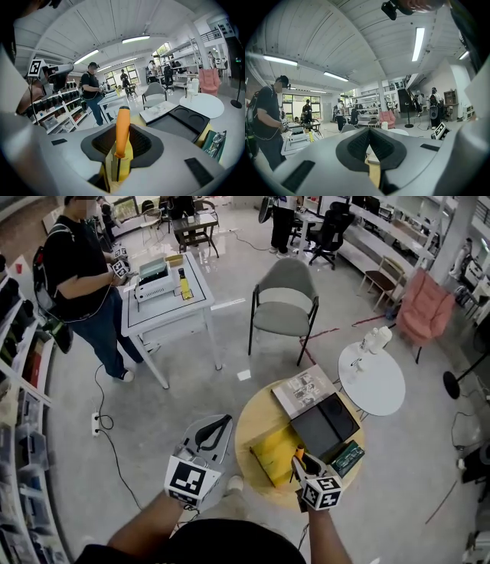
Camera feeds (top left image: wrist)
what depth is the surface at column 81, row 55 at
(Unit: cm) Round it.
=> About 203 cm
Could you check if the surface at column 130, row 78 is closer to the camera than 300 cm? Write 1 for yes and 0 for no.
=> 0
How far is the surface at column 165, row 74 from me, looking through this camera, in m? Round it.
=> About 2.13 m
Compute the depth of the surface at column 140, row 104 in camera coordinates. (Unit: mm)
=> About 2349 mm
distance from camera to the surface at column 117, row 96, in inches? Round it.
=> About 44 in
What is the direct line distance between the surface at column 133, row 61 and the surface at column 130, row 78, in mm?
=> About 1526 mm
